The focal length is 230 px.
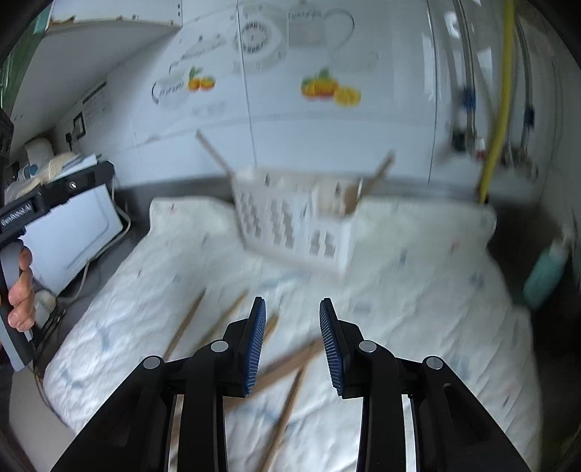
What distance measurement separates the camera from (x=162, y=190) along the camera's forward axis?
502 mm

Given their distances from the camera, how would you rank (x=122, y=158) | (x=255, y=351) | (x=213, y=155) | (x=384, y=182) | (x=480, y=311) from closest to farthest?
(x=255, y=351) → (x=480, y=311) → (x=384, y=182) → (x=213, y=155) → (x=122, y=158)

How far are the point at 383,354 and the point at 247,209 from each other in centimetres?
31.2

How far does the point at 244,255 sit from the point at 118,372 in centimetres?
29.7

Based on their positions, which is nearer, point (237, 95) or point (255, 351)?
point (255, 351)

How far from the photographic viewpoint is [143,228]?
0.566m

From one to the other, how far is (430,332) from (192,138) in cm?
54.6

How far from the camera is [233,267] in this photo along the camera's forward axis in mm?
378

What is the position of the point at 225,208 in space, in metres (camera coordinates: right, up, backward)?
(-0.132, 0.057, -0.449)

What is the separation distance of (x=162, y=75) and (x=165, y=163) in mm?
217

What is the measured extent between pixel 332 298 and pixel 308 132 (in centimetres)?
27.7

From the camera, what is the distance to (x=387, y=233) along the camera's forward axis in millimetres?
395

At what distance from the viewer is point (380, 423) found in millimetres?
41

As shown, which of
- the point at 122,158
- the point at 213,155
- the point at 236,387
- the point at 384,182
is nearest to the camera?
the point at 236,387

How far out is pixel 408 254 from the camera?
0.368 m

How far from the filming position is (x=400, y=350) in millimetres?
226

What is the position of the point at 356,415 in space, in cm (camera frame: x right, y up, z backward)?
(6.8, -18.1, -17.0)

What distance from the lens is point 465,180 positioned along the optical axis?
12.98 inches

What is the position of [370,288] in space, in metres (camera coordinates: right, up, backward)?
(0.118, -0.077, -0.317)

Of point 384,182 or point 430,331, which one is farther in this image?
point 384,182

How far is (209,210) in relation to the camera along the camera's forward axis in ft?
1.538

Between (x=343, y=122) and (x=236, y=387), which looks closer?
(x=236, y=387)

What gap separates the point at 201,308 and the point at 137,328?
4.59 inches
